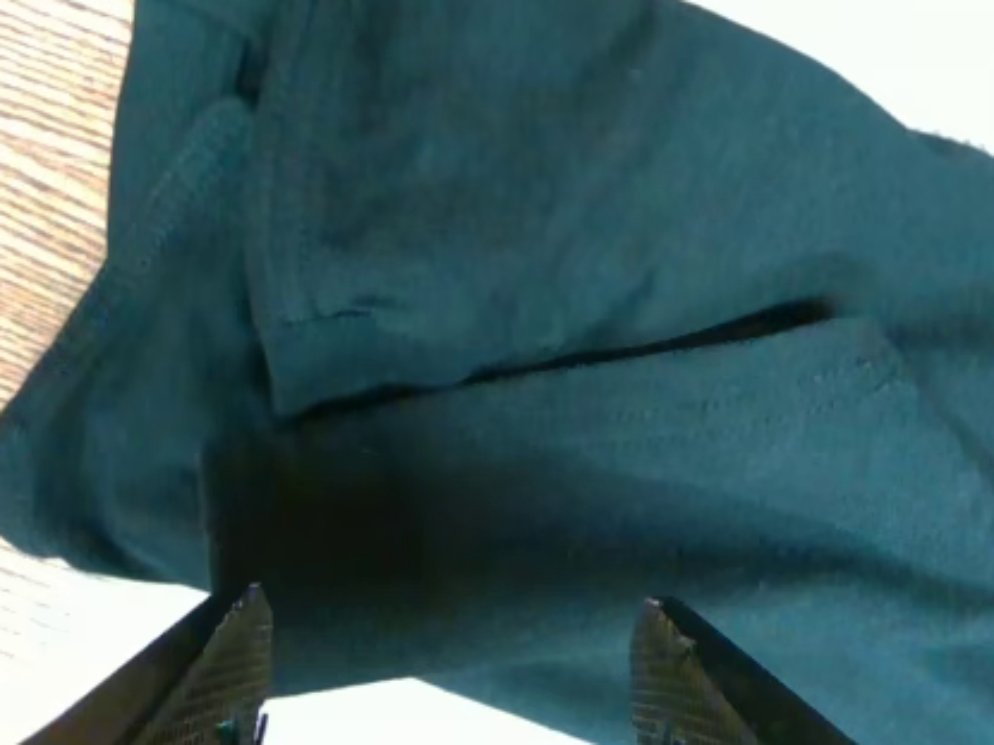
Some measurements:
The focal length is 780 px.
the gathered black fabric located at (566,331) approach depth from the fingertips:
10.3 cm
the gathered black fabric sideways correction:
2.8 cm right
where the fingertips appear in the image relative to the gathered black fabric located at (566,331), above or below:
below
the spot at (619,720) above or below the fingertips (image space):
below
